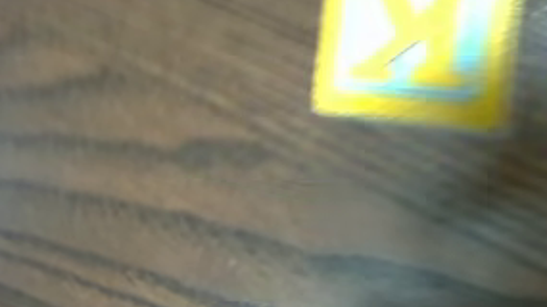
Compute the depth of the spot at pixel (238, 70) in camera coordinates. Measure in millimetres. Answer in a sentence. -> The distance between the lens and the spot at pixel (238, 70) is 143 mm.
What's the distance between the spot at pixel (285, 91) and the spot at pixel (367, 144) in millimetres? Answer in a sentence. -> Measured point to point, the spot at pixel (285, 91) and the spot at pixel (367, 144) are 22 mm apart.
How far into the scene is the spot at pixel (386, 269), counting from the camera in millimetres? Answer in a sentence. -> The camera sees the spot at pixel (386, 269) at a depth of 128 mm.
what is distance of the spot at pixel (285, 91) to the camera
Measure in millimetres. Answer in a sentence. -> From the viewpoint of this photo, the spot at pixel (285, 91) is 138 mm away.
